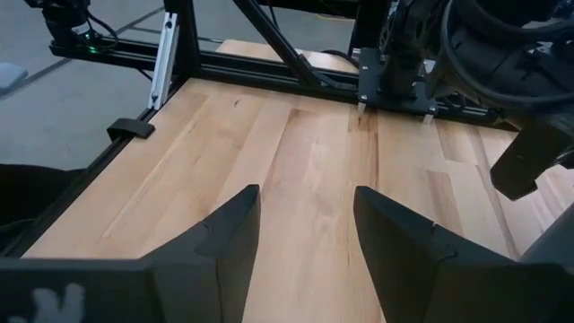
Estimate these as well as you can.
sensor-to-surface at (126,109) distance - 1813 mm
farther from camera (the surface at (400,298) vs the surface at (489,82)) - The surface at (489,82)
farther item, the surface at (33,21) vs the surface at (530,229) - The surface at (33,21)
the surface at (74,105) vs the surface at (258,16) nearer - The surface at (258,16)
